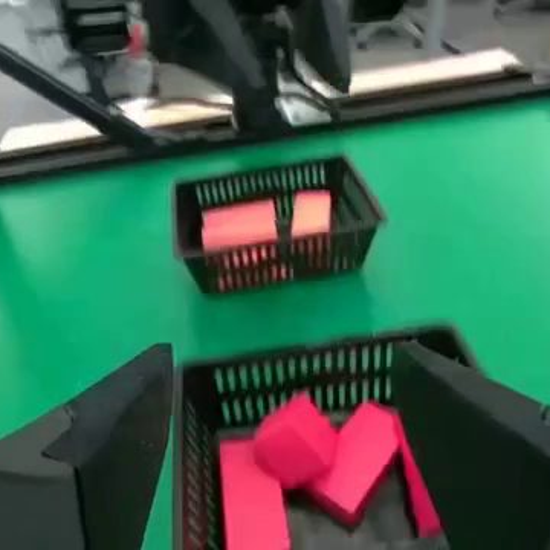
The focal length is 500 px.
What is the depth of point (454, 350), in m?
0.249
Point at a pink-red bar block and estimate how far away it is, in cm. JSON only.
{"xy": [254, 509], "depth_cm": 23.3}
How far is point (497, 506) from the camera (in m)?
0.071
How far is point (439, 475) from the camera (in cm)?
8.6
